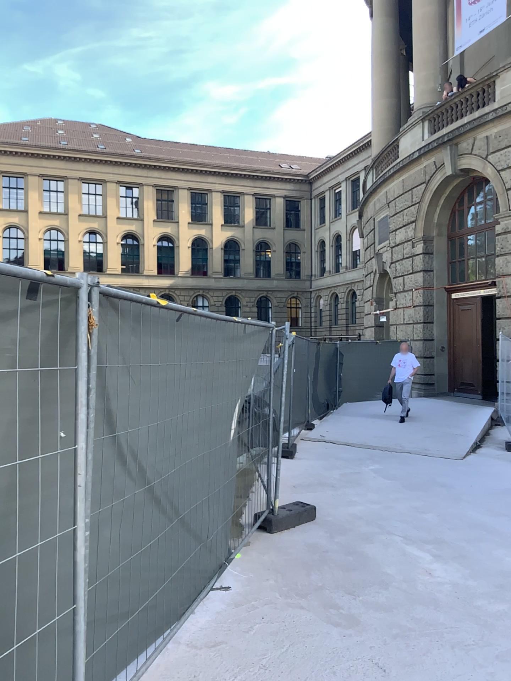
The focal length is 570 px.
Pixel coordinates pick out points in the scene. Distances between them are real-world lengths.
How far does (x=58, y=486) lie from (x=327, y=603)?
2242 millimetres

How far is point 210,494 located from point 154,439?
116 centimetres

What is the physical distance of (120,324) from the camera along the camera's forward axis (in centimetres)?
254

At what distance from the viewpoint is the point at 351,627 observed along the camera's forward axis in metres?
3.50

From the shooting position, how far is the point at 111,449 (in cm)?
263

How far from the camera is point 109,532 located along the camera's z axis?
9.32 ft

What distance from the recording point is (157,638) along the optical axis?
10.3 feet

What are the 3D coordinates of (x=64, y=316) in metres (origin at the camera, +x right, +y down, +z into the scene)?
(-0.72, -0.06, 2.14)

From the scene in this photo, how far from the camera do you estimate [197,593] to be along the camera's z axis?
3758mm

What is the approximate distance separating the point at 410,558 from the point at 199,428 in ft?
6.93

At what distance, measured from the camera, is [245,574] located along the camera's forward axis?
13.8 ft

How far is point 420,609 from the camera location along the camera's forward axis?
12.4ft

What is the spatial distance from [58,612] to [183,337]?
162cm

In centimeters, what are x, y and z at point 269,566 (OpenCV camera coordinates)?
(11, 180, 438)

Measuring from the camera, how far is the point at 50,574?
7.86ft

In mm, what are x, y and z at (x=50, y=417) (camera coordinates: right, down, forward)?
(-805, 334, 2248)
